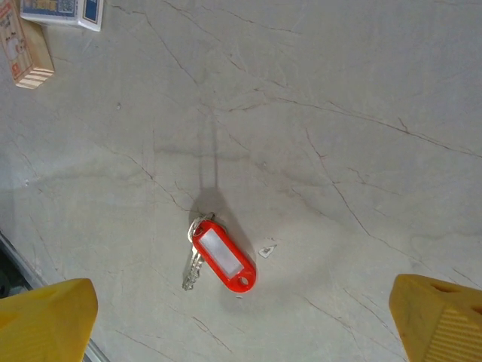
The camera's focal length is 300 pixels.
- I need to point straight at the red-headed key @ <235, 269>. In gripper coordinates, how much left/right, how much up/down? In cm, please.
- 0.3 centimetres to the left, 5.1 centimetres down
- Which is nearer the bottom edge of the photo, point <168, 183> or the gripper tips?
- the gripper tips
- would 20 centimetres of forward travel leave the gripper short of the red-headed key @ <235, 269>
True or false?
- false
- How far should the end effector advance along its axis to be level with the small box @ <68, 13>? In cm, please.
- around 14.7 centimetres
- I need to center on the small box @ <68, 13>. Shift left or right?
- left
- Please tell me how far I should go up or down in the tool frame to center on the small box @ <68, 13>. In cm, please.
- 8.6 centimetres up
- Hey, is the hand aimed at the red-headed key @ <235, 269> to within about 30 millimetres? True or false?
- false
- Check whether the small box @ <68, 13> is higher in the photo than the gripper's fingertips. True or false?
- true
